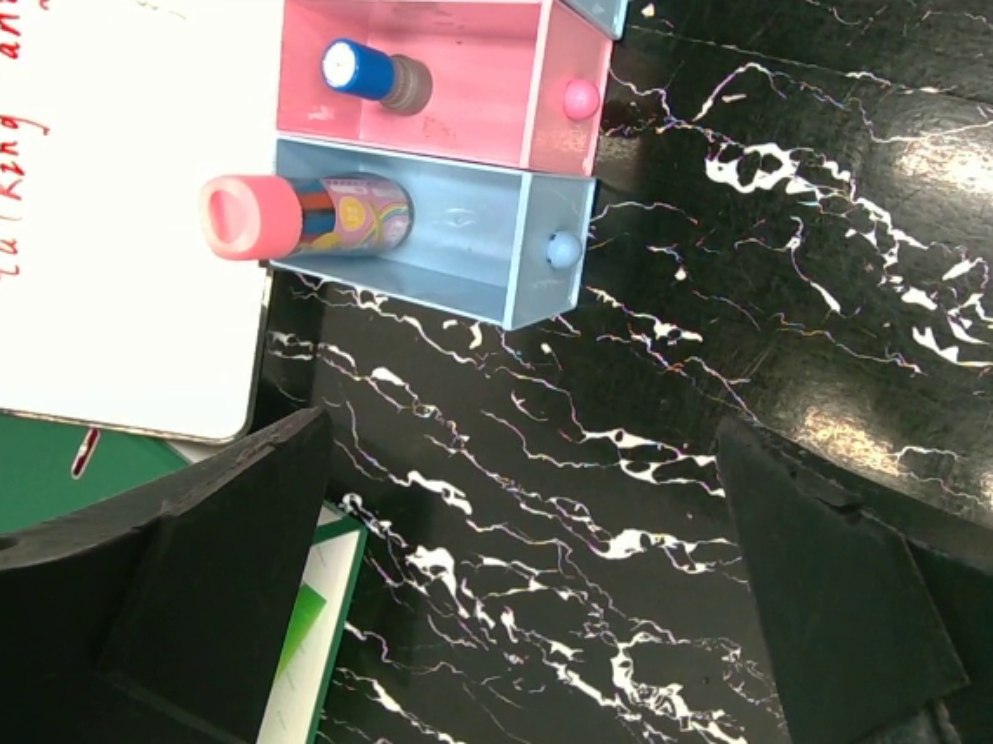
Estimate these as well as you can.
Q1. distance from camera to the pink-capped cylinder?
A1. 12.6in or so.

Q2. Measure the sideways offset of the pink-capped cylinder from the jaws.
A2. Probably 5.0in left.

Q3. Estimate how far the pink rectangular plastic bin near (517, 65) sits to the left or right of the gripper tips.
A3. About 0.3in left, I think.

Q4. How much further along its pointing direction must the tool tip go to reach the level of the pink rectangular plastic bin?
A4. 11.0in forward.

